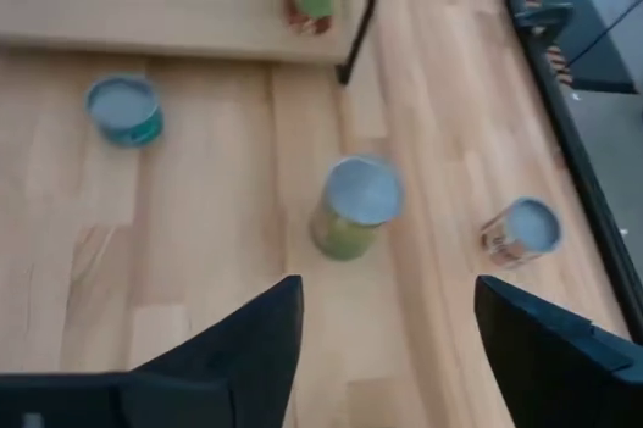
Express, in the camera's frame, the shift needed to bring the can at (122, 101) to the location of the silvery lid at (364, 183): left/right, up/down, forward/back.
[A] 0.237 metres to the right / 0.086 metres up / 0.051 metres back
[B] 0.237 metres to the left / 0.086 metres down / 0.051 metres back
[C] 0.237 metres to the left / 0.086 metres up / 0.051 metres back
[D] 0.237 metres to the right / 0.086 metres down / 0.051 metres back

[D]

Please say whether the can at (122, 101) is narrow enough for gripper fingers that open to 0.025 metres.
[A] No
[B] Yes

[A]

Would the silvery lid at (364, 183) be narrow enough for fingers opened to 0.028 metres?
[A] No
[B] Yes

[A]

